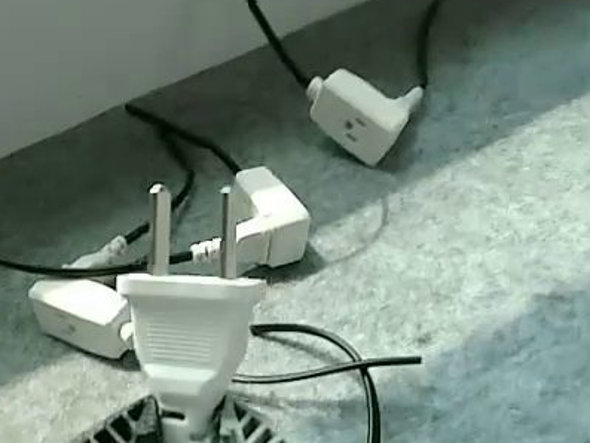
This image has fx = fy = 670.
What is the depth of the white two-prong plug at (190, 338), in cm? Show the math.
Physical size ~ 2.2 cm
Endpoints: (132, 322), (244, 353)
Size in the image = sqrt((244 - 132)**2 + (353 - 322)**2) = 116 px
Depth = focal length * physical size / size in the image = 670 * 2.2 / 116 = 12.7 cm
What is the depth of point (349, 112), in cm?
36.9
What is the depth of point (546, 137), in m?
0.38
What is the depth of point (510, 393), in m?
0.28
